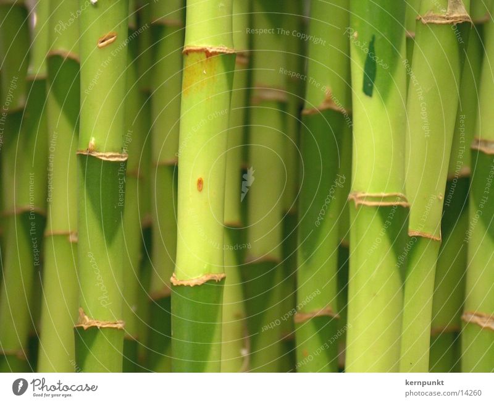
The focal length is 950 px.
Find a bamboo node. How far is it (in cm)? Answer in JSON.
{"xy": [378, 199], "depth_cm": 24.0}
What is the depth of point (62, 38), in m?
0.257
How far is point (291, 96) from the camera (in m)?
0.262
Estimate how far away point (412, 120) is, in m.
0.255
